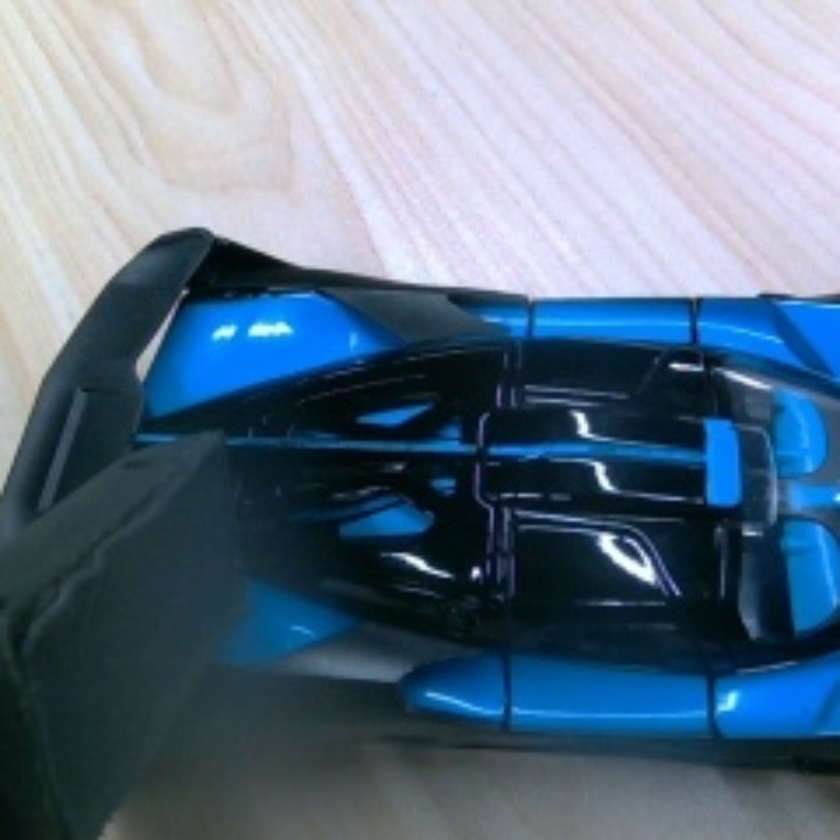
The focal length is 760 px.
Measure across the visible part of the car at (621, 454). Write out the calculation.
True size ≈ 6.2 cm
Opposite edges: (596, 738), (636, 298)
Apparent size = √((636 − 596)² + (738 − 298)²) = 442 px
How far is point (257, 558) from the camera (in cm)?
9.8
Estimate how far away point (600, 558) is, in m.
0.090
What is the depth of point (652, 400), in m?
0.097
